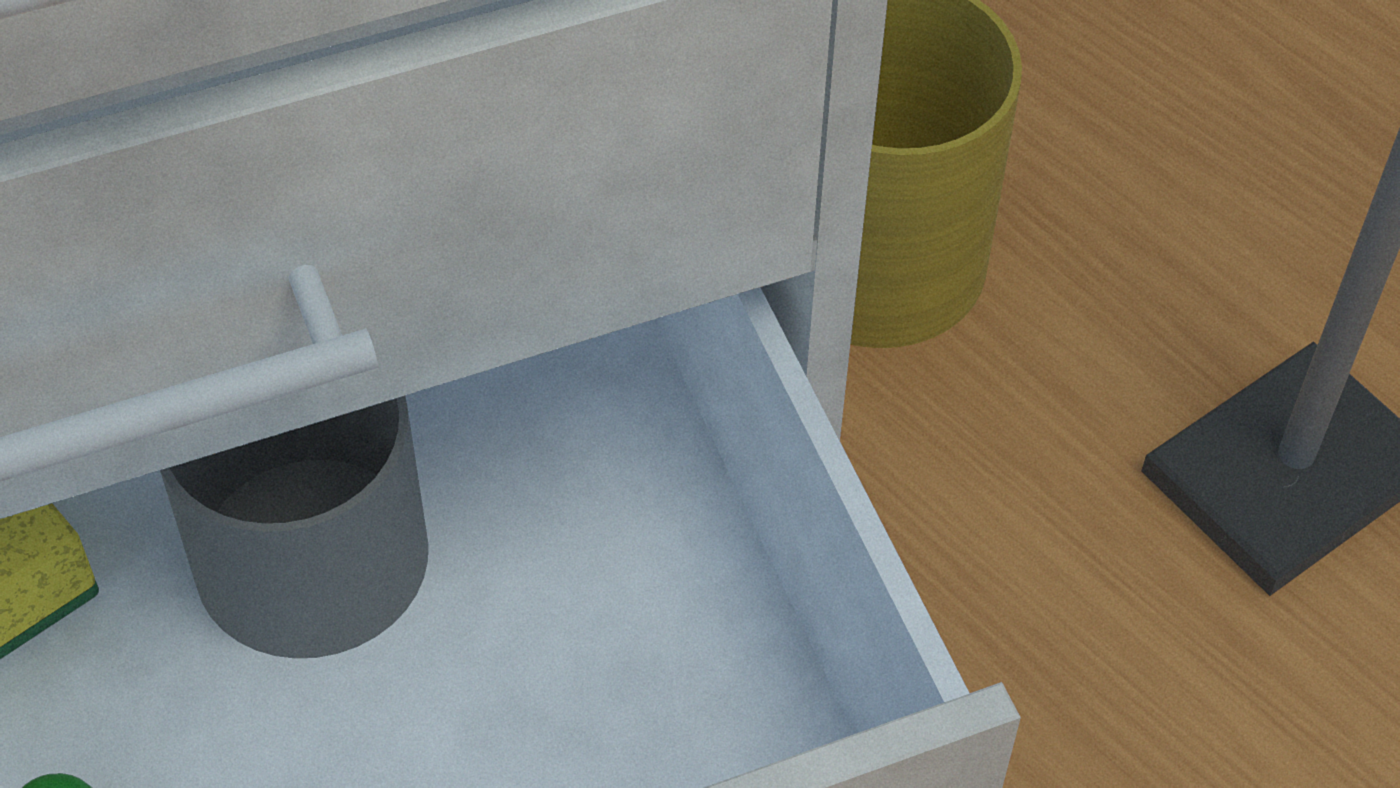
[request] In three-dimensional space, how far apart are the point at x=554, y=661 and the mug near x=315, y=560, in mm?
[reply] 97mm
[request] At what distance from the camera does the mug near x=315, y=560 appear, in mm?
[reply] 768mm
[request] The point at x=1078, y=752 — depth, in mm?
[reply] 820mm
